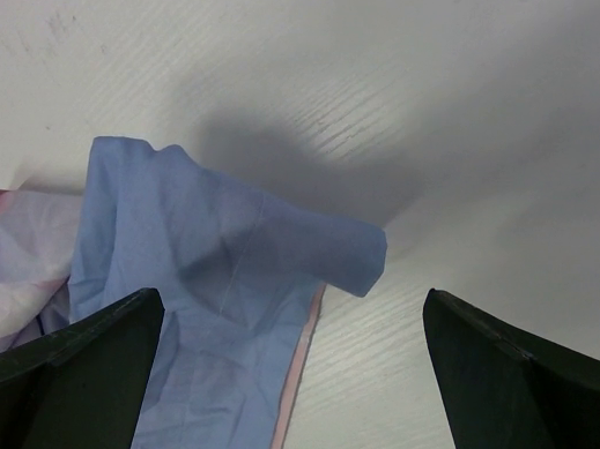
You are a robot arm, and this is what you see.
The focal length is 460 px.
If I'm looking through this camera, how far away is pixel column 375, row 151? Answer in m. 0.19m.
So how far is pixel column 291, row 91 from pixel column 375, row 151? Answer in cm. 4cm.
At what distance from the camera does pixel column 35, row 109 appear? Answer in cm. 23cm.
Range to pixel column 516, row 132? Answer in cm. 18cm.
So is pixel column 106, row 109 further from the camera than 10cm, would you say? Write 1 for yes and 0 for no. 1
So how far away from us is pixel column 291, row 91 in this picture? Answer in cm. 20cm.
